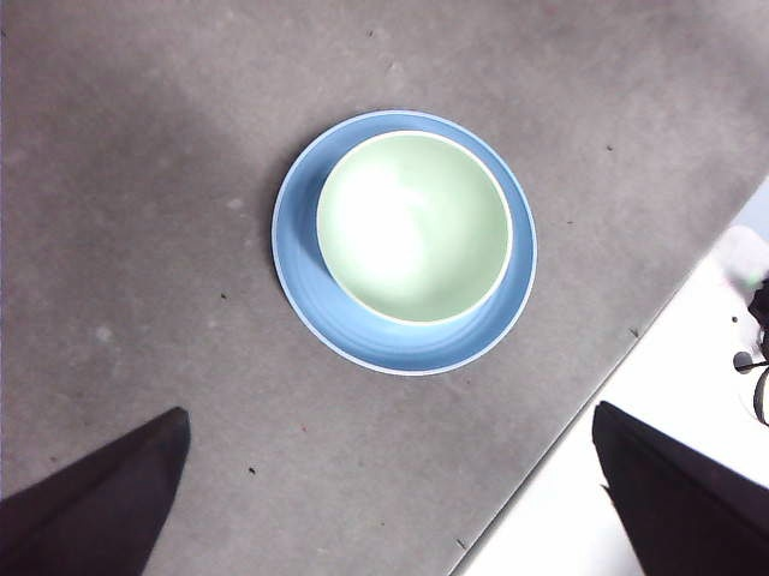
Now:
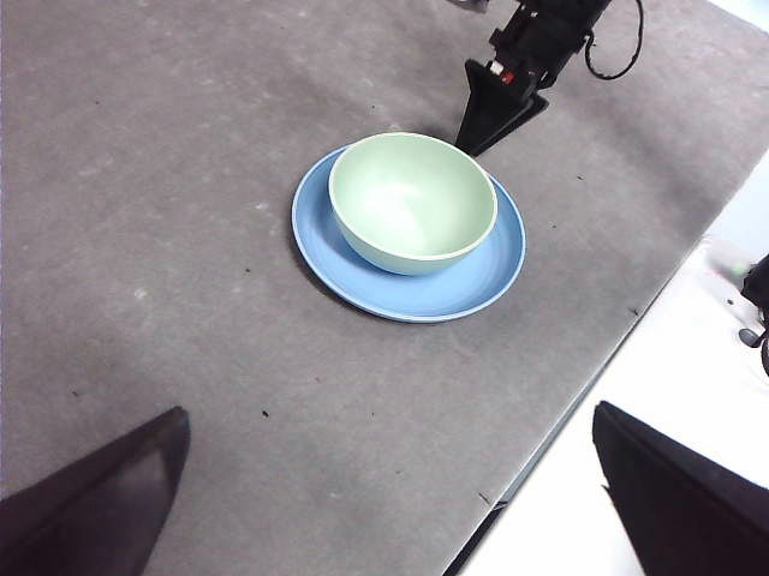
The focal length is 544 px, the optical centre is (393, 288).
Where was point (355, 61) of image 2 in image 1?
out of view
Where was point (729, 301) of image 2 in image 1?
[734, 319]
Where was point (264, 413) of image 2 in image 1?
[251, 470]
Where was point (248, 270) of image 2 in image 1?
[223, 297]
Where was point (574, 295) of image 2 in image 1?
[577, 314]
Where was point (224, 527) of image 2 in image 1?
out of view
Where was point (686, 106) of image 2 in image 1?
[753, 30]
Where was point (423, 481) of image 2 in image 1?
[406, 531]
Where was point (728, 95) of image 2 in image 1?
out of view
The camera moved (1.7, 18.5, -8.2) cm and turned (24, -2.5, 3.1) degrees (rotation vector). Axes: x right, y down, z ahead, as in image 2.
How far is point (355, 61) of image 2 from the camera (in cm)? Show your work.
In image 1: out of view, so can't triangulate
Depth ≈ 61.8 cm
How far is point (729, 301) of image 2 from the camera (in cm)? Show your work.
In image 1: (734, 319)
Lens distortion: small
Without the rotation = (734, 319) rotated by (-24, 2.5, -3.1) degrees = (819, 550)
Disparity in y = 550 - 301 = 249 px
Pixels from centre = 550 - 288 = 262 px
Depth = (focal length * move down - pixels from centre * move ahead) / disparity = (544 * 18.5 - 262 * (-8.2)) / 249 = (10064 - (-2148.4)) / 249 = 12212.4 / 249 = 49.0 cm
